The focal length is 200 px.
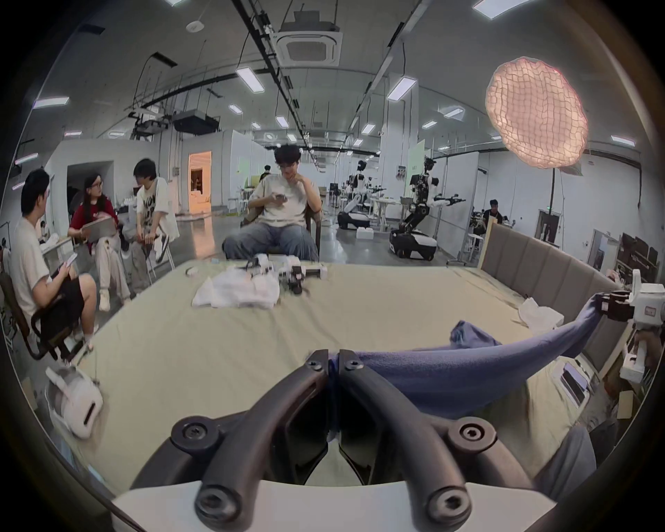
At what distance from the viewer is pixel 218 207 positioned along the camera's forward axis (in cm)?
604.4

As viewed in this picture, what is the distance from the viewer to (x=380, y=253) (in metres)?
2.88

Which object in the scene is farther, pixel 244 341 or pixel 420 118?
pixel 420 118

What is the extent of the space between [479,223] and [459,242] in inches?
73.12

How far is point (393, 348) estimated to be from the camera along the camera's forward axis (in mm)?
519

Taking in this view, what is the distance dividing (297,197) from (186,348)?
1344 mm

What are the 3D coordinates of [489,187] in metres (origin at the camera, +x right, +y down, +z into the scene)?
(6.285, -3.170, 5.814)

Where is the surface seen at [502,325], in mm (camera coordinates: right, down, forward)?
(703, 247, 592)

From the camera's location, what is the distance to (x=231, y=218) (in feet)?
15.97

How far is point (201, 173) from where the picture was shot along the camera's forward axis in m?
5.65

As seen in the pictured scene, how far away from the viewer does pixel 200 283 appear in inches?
29.96

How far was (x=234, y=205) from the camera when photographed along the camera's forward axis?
6.03 m

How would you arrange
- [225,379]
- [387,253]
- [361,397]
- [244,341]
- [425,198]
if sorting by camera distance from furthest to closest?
[387,253]
[425,198]
[244,341]
[225,379]
[361,397]

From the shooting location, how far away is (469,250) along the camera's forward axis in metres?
3.28

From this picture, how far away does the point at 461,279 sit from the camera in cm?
99.4

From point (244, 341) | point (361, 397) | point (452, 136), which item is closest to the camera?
point (361, 397)

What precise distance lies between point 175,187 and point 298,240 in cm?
727.4

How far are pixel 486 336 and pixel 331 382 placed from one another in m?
0.69

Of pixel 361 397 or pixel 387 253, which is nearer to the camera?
pixel 361 397

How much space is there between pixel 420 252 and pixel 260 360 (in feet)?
8.86

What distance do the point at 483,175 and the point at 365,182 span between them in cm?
617.9

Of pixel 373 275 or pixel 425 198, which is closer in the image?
pixel 373 275

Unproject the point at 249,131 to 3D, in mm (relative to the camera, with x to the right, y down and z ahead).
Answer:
(-3289, -5299, 6086)
